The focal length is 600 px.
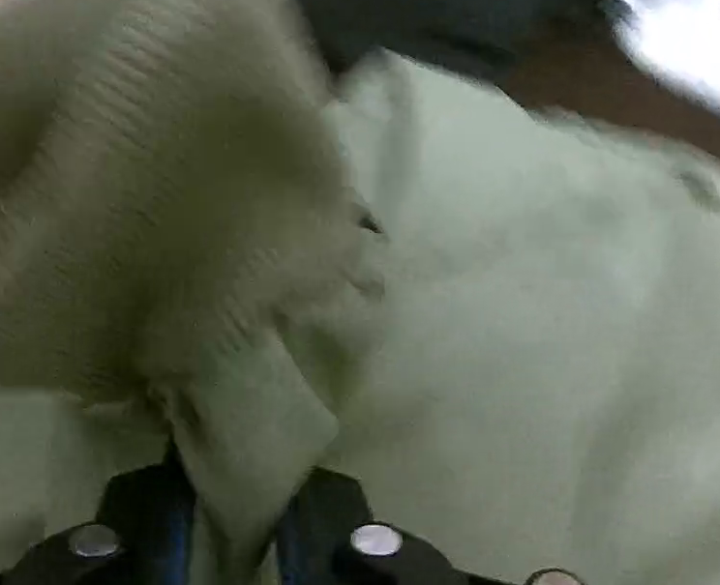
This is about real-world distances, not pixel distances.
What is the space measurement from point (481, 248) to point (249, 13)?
20.3cm

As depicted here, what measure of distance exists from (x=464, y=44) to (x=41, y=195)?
0.343 metres

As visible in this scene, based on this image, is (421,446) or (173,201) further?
(421,446)

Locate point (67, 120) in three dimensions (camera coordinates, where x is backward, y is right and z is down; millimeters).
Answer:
(-72, -39, -24)

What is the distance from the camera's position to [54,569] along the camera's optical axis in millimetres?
64

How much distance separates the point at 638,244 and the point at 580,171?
7.7 centimetres

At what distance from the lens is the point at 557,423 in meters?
0.218

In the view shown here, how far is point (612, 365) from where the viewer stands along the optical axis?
0.233 meters

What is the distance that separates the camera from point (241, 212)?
95 millimetres

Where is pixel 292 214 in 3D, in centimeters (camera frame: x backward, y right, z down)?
(-10.1, -1.1, -1.3)

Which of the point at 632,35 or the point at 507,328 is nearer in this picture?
the point at 507,328

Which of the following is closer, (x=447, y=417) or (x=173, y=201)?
(x=173, y=201)

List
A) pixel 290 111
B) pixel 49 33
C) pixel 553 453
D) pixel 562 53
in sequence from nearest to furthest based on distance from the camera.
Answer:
pixel 49 33, pixel 290 111, pixel 553 453, pixel 562 53

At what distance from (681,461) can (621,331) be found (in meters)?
0.063

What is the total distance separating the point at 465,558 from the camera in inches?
7.31

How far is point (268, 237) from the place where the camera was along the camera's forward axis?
0.100 meters

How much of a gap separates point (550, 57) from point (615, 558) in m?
0.346

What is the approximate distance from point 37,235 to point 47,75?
0.023 meters

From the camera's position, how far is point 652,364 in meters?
0.231

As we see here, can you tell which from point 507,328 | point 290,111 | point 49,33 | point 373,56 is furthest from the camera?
point 373,56

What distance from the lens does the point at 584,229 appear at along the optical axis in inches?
10.36

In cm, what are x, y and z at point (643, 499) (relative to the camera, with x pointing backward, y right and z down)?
(-19.6, 11.0, 7.6)

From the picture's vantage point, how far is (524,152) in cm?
30.0
